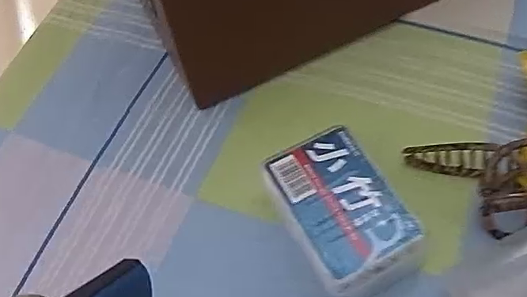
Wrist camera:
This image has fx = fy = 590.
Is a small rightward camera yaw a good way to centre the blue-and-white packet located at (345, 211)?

yes

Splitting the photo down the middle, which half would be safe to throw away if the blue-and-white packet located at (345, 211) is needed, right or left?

left

